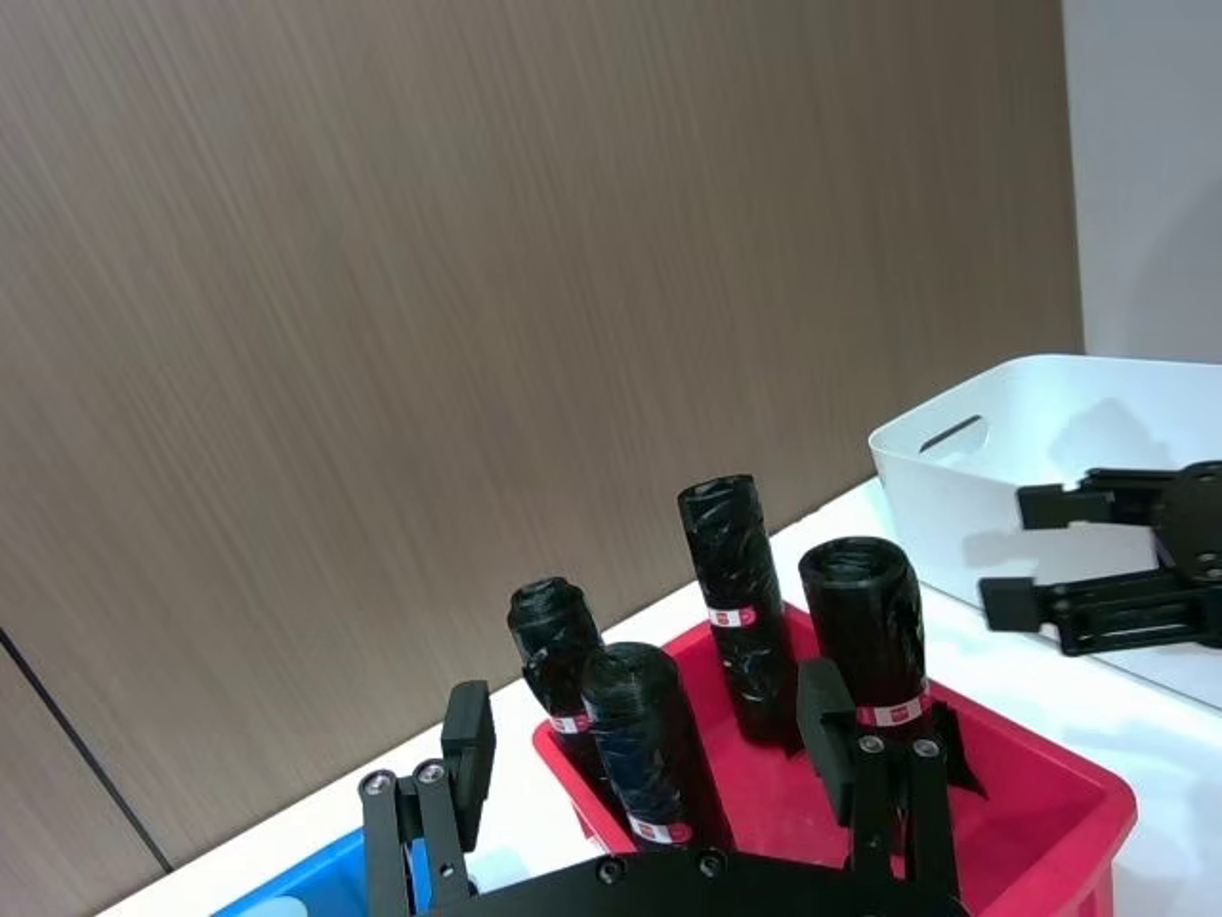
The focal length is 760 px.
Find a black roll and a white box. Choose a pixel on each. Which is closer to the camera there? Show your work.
Black roll: pixel (646, 734), depth ~ 28.8 cm
White box: pixel (1045, 419), depth ~ 61.9 cm
Depths: 28.8 < 61.9
Closer: black roll
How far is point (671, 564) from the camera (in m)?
0.662
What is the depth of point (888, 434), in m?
0.562
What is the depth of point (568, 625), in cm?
37.5
